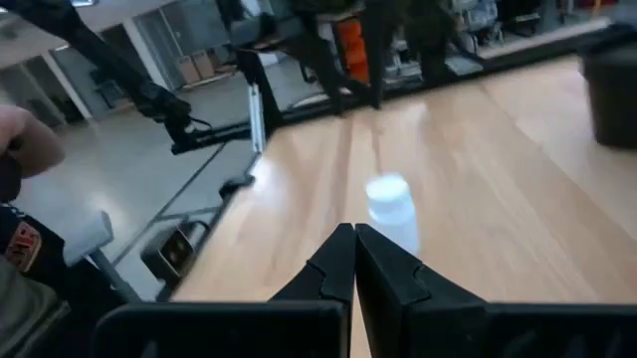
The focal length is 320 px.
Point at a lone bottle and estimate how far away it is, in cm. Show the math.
Pixel: (390, 209)
Opposite edges: (370, 217), (415, 212)
Size in the image = √((415 − 370)² + (217 − 212)²) = 45 px
Actual size ≈ 3.9 cm
Distance = focal length × actual size ÷ size in the image = 320 × 3.9 ÷ 45 = 27.7 cm
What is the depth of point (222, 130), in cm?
76.4
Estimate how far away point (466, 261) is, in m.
0.272
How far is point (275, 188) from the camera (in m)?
0.482
